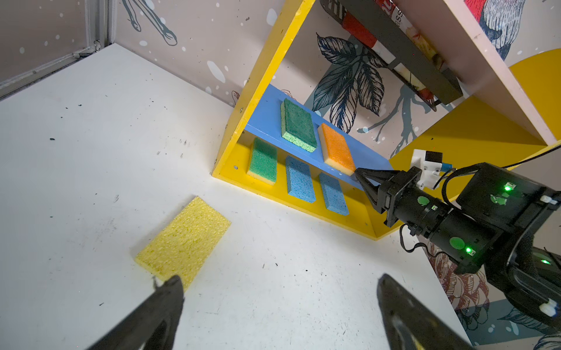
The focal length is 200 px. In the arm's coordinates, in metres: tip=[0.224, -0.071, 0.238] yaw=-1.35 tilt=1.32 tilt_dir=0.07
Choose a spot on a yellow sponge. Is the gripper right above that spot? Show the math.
Yellow sponge: at (178, 252)
Where the gripper would land: (171, 349)
Error right in the picture ≈ -0.030 m (measured in the arm's xy plane; from this camera angle, the point appears right of the landing spot)
Error up in the picture ≈ 0.095 m
Picture right, in the arm's axes = (cos(yaw), sin(yaw)) = (cos(-1.35), sin(-1.35)) = (0.219, -0.976)
Picture up, in the arm's axes = (-sin(yaw), cos(yaw)) = (0.976, 0.219)
Move = error right · picture right + error up · picture up = -0.030 · (0.219, -0.976) + 0.095 · (0.976, 0.219) = (0.086, 0.050) m
Target = tip + move = (0.224, -0.071) + (0.086, 0.050) = (0.310, -0.021) m
Distance to move = √(0.086² + 0.050²) = 0.099 m
Lined up (within 0.02 m)? 0.099 ≥ 0.02, so no
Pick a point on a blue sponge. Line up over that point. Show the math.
Blue sponge: at (299, 178)
Where the gripper would land: (171, 349)
Error right in the picture ≈ 0.191 m
Error up in the picture ≈ 0.332 m
Picture right, in the arm's axes = (cos(yaw), sin(yaw)) = (cos(-1.35), sin(-1.35)) = (0.219, -0.976)
Picture up, in the arm's axes = (-sin(yaw), cos(yaw)) = (0.976, 0.219)
Move = error right · picture right + error up · picture up = 0.191 · (0.219, -0.976) + 0.332 · (0.976, 0.219) = (0.366, -0.114) m
Target = tip + move = (0.224, -0.071) + (0.366, -0.114) = (0.590, -0.185) m
Distance to move = √(0.366² + (-0.114)²) = 0.383 m
Lined up before moving (within 0.02 m)? 0.383 ≥ 0.02, so no
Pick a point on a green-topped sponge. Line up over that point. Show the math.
Green-topped sponge: at (261, 169)
Where the gripper would land: (171, 349)
Error right in the picture ≈ 0.080 m
Error up in the picture ≈ 0.298 m
Picture right, in the arm's axes = (cos(yaw), sin(yaw)) = (cos(-1.35), sin(-1.35)) = (0.219, -0.976)
Picture up, in the arm's axes = (-sin(yaw), cos(yaw)) = (0.976, 0.219)
Move = error right · picture right + error up · picture up = 0.080 · (0.219, -0.976) + 0.298 · (0.976, 0.219) = (0.308, -0.013) m
Target = tip + move = (0.224, -0.071) + (0.308, -0.013) = (0.532, -0.084) m
Distance to move = √(0.308² + (-0.013)²) = 0.308 m
Lined up before moving (within 0.02 m)? 0.308 ≥ 0.02, so no
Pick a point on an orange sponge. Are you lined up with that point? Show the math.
Orange sponge: at (337, 158)
Where the gripper would land: (171, 349)
Error right in the picture ≈ 0.183 m
Error up in the picture ≈ 0.269 m
Picture right, in the arm's axes = (cos(yaw), sin(yaw)) = (cos(-1.35), sin(-1.35)) = (0.219, -0.976)
Picture up, in the arm's axes = (-sin(yaw), cos(yaw)) = (0.976, 0.219)
Move = error right · picture right + error up · picture up = 0.183 · (0.219, -0.976) + 0.269 · (0.976, 0.219) = (0.303, -0.120) m
Target = tip + move = (0.224, -0.071) + (0.303, -0.120) = (0.527, -0.191) m
Distance to move = √(0.303² + (-0.120)²) = 0.326 m
Lined up (within 0.02 m)? 0.326 ≥ 0.02, so no
